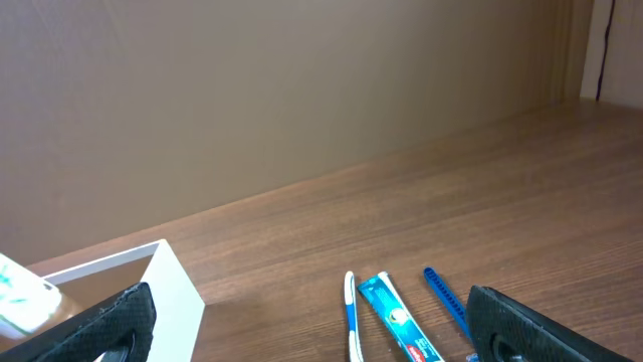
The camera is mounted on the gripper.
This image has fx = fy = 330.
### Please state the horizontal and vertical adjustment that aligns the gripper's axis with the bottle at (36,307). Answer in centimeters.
It's 25.1 centimeters to the left and 15.1 centimeters down.

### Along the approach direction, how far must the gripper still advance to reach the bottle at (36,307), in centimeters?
Around 14.1 centimeters to go.

